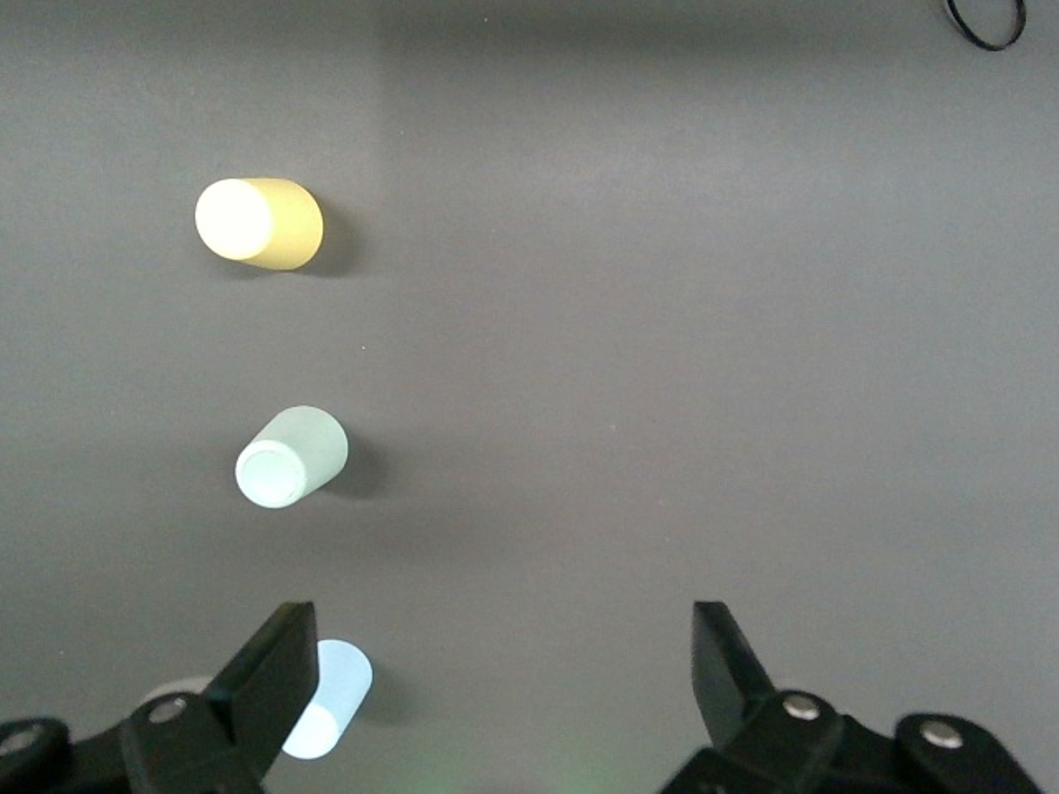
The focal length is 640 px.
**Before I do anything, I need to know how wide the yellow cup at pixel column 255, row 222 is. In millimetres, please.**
Around 63 millimetres, I'd say.

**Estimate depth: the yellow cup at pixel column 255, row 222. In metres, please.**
Estimated at 0.459 metres.

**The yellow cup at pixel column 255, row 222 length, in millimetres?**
It comes to about 100 millimetres.

